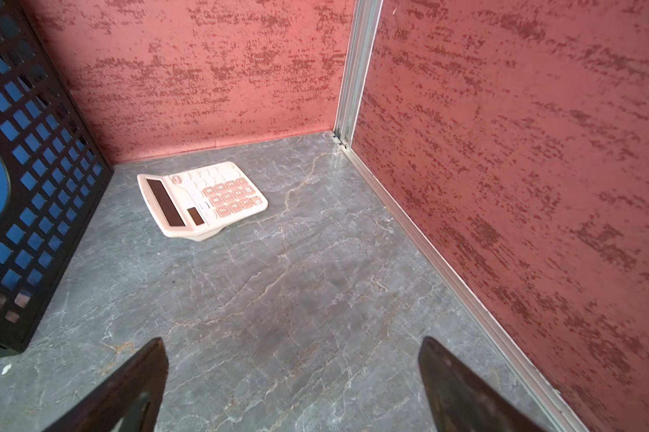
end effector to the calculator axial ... 248 millimetres
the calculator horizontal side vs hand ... Left
